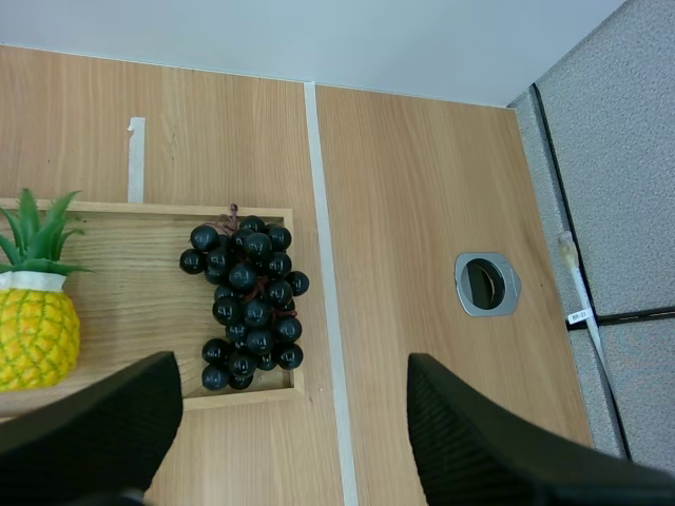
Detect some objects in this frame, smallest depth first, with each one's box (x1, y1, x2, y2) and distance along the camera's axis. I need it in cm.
1. yellow toy pineapple: [0, 189, 85, 392]; 25.0 cm
2. black grape bunch: [179, 205, 309, 390]; 30.5 cm
3. wooden tray: [0, 201, 305, 417]; 32.0 cm
4. white cable: [558, 231, 612, 389]; 40.9 cm

